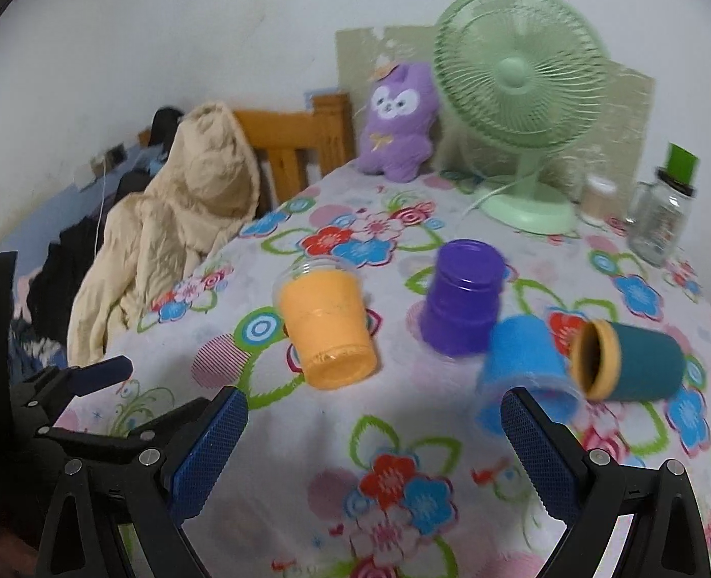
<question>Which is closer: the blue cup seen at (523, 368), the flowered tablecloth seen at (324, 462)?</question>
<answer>The closer one is the blue cup.</answer>
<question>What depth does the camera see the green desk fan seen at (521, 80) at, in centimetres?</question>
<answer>Around 23.7 cm.</answer>
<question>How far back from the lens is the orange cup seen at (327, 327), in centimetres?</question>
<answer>21.1 cm, roughly.</answer>
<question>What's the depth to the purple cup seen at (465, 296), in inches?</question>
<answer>The camera is 8.0 in from the purple cup seen at (465, 296).</answer>
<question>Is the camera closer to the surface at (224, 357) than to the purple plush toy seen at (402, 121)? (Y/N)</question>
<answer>Y</answer>
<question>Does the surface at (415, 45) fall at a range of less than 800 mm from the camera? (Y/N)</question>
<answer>Y</answer>
